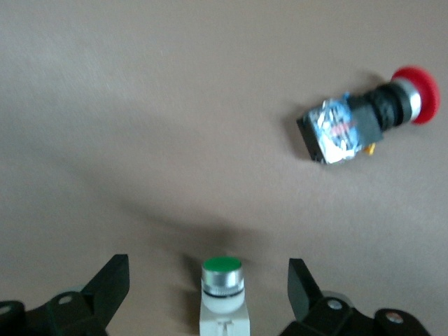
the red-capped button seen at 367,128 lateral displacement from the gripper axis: 9.7 centimetres right.
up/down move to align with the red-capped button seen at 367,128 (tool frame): 8.8 centimetres up.
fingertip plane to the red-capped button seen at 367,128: 0.8 centimetres.
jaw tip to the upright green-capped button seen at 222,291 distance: 1.3 centimetres.
